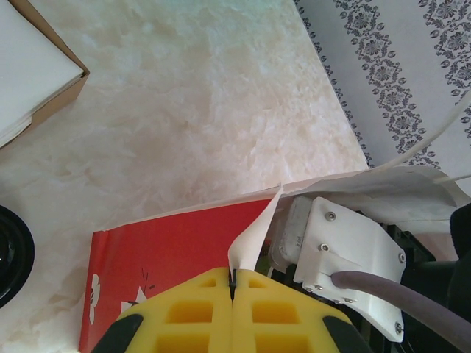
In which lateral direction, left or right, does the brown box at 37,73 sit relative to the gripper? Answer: left
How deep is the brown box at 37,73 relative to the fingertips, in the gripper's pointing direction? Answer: 181 millimeters
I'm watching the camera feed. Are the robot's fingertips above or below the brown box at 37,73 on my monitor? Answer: below
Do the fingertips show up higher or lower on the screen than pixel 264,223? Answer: lower
